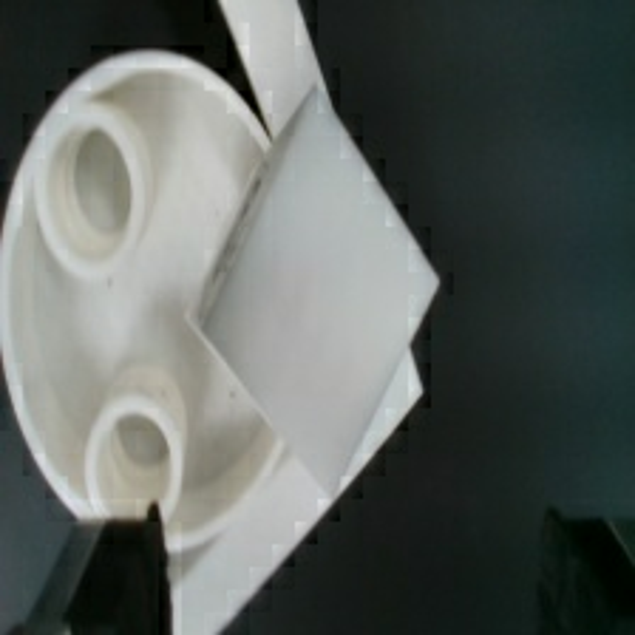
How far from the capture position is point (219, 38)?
0.171 m

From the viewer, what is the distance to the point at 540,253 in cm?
21.6

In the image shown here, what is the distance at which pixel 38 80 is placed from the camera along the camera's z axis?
16.1 cm

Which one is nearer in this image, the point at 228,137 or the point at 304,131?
the point at 304,131

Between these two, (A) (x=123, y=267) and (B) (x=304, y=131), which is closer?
(B) (x=304, y=131)

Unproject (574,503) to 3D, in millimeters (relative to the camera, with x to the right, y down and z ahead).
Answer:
(138, 59, 246)

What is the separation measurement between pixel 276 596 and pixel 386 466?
64 millimetres

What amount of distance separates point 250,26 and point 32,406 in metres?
0.103

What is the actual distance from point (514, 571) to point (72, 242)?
0.755ft

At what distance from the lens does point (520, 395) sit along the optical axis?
8.94 inches

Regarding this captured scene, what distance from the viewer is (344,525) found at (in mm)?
218

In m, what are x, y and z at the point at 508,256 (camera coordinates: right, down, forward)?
(0.088, -0.015, 0.213)

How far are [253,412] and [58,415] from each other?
7.1 cm

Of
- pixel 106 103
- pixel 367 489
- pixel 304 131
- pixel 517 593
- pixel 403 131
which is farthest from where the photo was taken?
pixel 517 593

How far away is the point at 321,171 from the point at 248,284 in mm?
19

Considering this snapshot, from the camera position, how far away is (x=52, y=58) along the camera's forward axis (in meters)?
0.161

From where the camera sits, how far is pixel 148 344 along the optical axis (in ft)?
0.570

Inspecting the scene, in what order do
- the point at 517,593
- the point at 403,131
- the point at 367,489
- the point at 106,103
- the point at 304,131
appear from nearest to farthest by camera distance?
the point at 304,131 < the point at 106,103 < the point at 403,131 < the point at 367,489 < the point at 517,593

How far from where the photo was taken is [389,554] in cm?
22.6

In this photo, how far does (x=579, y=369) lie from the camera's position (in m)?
0.232

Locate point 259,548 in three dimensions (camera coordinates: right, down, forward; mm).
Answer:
(-25, 53, 177)

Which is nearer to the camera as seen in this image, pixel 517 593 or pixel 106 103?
pixel 106 103
